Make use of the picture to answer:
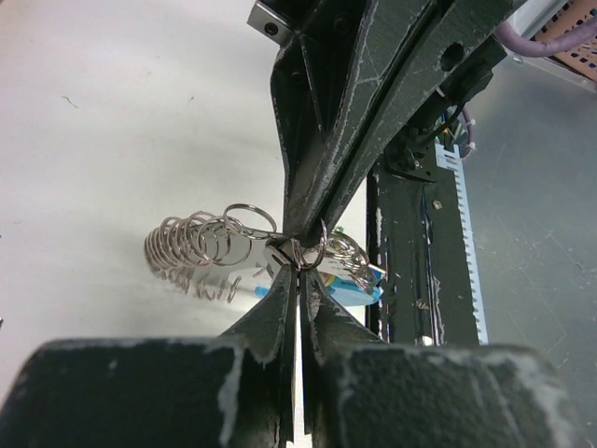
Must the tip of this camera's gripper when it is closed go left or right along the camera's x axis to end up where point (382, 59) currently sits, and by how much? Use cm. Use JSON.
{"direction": "right", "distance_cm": 2.6}

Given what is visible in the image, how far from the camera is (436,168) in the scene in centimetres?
45.3

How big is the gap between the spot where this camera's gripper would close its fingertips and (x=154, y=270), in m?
0.187

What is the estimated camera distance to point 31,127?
308 millimetres

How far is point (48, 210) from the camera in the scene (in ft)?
0.933

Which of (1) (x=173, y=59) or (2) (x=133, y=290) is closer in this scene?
(2) (x=133, y=290)

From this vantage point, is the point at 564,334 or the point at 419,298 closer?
the point at 419,298

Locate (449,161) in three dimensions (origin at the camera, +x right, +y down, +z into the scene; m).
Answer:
(0.190, -0.080, 0.475)

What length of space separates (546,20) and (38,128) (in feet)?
2.474

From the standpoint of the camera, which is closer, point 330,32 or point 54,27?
point 330,32

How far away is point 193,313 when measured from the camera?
0.950 ft

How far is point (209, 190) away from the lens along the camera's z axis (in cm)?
34.1

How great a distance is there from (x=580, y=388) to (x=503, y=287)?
0.128 m

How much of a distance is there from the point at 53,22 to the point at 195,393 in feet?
1.514

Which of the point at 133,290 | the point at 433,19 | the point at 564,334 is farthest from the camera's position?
the point at 564,334

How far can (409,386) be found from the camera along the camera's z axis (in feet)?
0.102

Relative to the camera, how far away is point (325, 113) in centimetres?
12.9

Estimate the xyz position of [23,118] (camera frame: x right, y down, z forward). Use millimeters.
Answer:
(-241, -90, 309)

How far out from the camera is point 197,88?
1.271ft

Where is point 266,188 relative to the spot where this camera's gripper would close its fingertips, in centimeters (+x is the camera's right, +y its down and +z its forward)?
(-3.5, -5.4, 21.4)

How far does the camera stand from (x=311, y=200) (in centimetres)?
12.2

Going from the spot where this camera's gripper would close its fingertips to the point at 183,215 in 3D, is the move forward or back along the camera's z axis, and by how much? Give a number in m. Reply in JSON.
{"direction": "forward", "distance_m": 0.172}

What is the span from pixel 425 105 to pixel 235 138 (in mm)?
225

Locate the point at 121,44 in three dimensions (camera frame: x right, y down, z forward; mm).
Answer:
(-191, -188, 378)

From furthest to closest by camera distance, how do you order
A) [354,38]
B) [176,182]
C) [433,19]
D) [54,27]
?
[54,27]
[176,182]
[354,38]
[433,19]

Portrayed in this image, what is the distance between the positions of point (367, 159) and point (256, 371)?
0.093 m

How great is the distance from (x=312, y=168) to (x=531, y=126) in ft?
1.953
